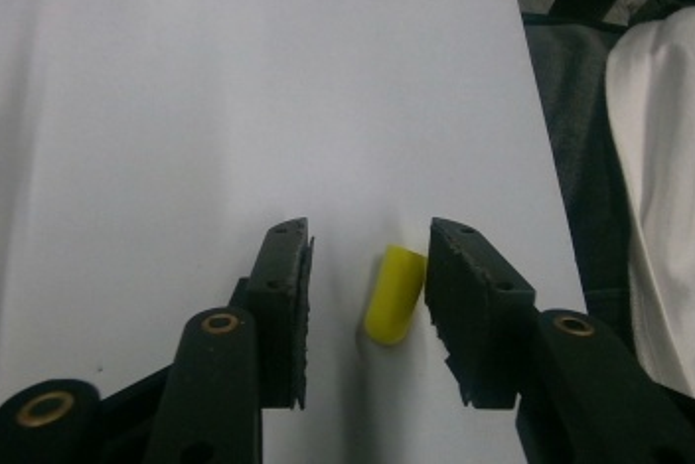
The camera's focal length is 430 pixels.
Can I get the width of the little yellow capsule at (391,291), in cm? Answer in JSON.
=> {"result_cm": 1}
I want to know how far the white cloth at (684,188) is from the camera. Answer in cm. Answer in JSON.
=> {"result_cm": 19}
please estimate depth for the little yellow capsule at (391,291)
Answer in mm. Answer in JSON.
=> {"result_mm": 114}
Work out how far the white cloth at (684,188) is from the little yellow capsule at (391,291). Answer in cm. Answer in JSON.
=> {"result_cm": 17}
